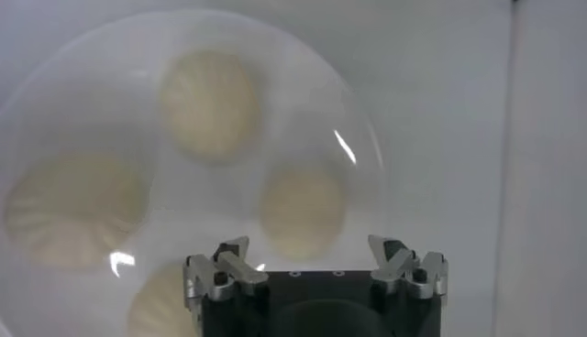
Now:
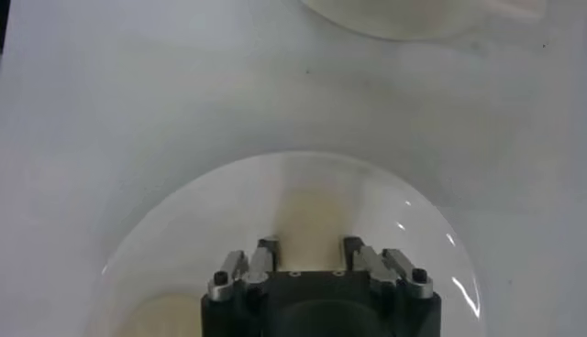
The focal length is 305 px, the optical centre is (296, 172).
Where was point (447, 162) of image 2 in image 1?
[348, 34]
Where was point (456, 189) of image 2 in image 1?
[358, 59]
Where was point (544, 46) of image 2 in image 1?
out of view
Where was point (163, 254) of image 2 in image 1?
[67, 110]
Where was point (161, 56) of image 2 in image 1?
out of view
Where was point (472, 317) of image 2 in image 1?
[379, 169]
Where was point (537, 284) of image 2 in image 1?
[434, 146]
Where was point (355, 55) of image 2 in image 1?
out of view
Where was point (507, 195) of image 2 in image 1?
[404, 66]
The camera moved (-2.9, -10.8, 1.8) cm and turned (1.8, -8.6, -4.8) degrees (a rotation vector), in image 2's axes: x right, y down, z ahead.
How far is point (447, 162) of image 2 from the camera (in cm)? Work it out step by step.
Match in image 1: (348, 34)
Lens distortion: small
Corrected for the turn = (348, 34) rotated by (-1.8, 8.6, 4.8) degrees = (407, 47)
Disparity in y = 47 - 162 = -115 px
Pixels from centre = 47 - 172 = -125 px
Depth = (focal length * move down - pixels from centre * move ahead) / disparity = (305 * (-10.8) - (-125) * 1.8) / (-115) = (-3294 - (-225)) / (-115) = -3069 / (-115) = 26.7 cm
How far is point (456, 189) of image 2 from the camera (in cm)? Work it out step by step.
Match in image 1: (358, 59)
Lens distortion: small
Corrected for the turn = (358, 59) rotated by (-1.8, 8.6, 4.8) degrees = (416, 73)
Disparity in y = 73 - 189 = -116 px
Pixels from centre = 73 - 172 = -99 px
Depth = (focal length * move down - pixels from centre * move ahead) / disparity = (305 * (-10.8) - (-99) * 1.8) / (-116) = (-3294 - (-178.2)) / (-116) = -3115.8 / (-116) = 26.9 cm
